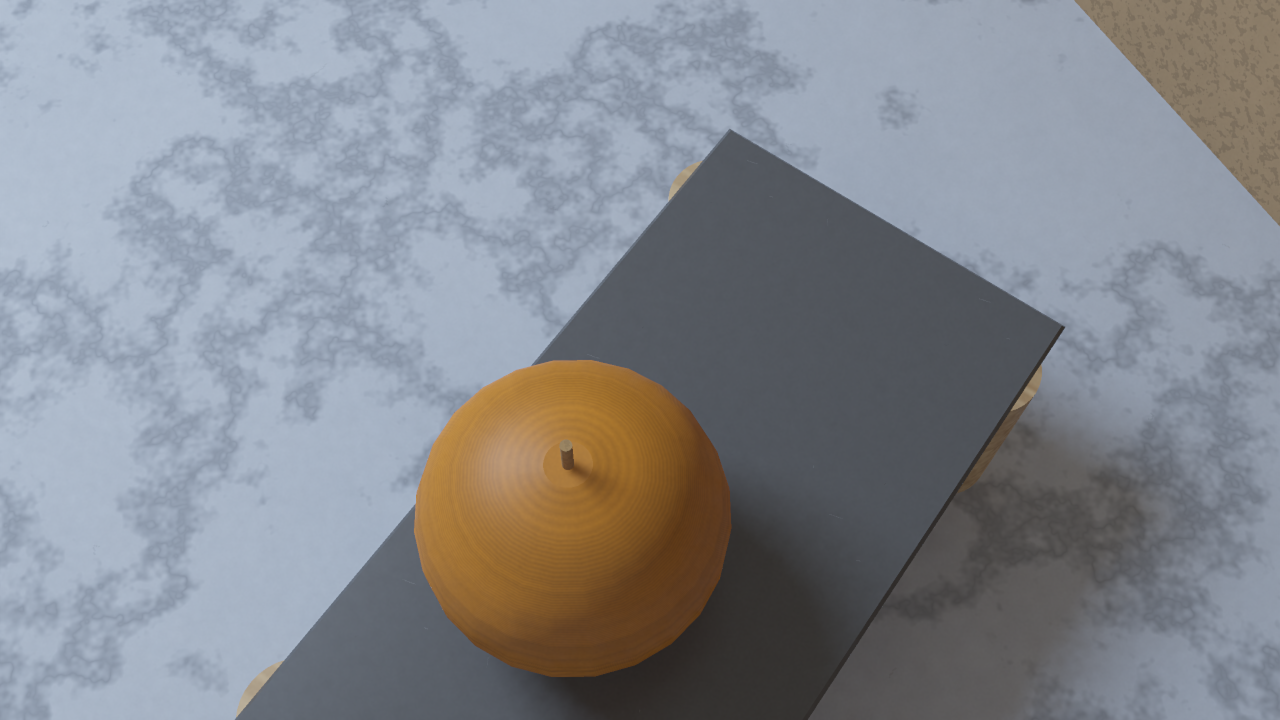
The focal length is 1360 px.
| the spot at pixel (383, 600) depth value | 0.327 m |
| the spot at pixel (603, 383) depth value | 0.287 m |
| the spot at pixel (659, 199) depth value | 0.449 m |
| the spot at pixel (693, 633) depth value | 0.324 m |
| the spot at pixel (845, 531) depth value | 0.335 m |
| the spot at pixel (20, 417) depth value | 0.414 m |
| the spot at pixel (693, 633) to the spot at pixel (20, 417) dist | 0.226 m |
